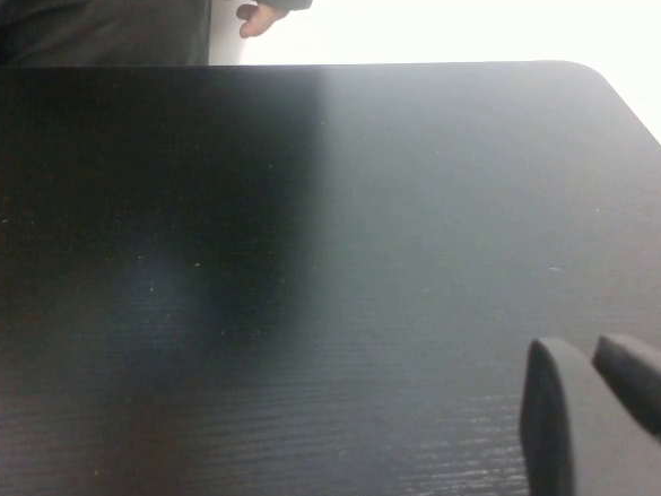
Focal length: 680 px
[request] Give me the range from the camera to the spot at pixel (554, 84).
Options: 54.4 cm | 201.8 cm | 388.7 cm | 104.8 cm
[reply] 54.4 cm
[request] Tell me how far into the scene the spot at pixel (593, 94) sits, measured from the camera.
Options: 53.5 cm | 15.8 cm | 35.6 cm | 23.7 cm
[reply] 53.5 cm
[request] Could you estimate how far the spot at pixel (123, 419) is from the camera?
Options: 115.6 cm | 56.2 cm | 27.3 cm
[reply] 27.3 cm
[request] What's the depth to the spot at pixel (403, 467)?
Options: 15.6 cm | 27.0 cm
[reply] 27.0 cm
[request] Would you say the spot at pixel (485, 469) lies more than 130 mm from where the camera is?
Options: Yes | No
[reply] Yes
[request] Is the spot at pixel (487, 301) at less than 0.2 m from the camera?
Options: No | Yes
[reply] No
